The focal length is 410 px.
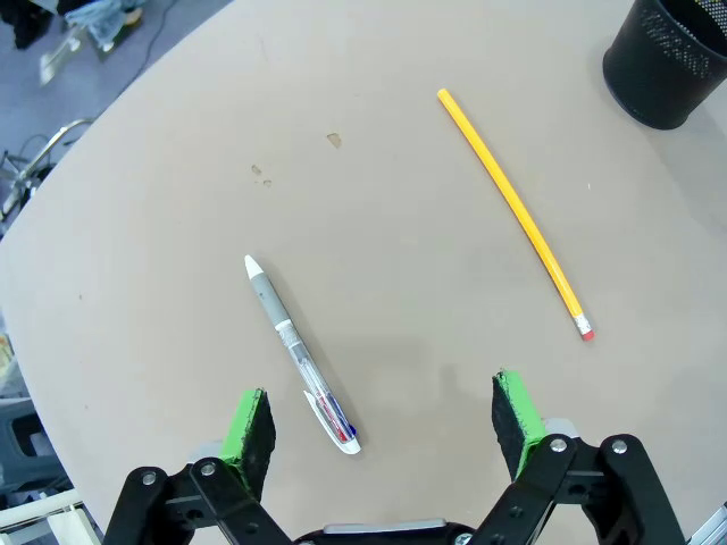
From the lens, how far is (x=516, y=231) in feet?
0.797

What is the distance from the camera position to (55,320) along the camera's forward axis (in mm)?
298

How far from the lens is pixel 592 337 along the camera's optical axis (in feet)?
0.746

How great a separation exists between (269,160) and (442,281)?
0.144m

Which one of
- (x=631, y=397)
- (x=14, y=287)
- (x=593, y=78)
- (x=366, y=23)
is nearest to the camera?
(x=631, y=397)

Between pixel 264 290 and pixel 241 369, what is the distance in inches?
2.25

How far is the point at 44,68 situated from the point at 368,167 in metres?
2.447

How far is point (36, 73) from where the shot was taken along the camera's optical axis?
5.160ft

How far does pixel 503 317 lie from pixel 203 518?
200 mm

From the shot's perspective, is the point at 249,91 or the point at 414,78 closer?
the point at 414,78

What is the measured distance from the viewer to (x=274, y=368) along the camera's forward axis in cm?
25.9

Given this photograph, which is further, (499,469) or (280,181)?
(280,181)

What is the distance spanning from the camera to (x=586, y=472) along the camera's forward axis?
8.9 centimetres

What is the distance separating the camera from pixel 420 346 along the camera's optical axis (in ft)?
0.806

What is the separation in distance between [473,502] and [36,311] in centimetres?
40.4

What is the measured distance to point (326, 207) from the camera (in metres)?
0.265

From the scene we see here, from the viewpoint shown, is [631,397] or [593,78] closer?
[631,397]

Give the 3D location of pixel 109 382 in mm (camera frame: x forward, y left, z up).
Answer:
(280, 204, -84)

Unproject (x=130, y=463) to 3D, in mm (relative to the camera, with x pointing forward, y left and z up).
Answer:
(270, 187, -150)

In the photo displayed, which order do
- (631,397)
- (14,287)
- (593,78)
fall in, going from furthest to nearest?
(14,287)
(593,78)
(631,397)

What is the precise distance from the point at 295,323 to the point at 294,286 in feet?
0.077

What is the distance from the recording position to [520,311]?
0.779ft

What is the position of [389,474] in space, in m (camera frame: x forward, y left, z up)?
(0.240, -0.016, -0.124)
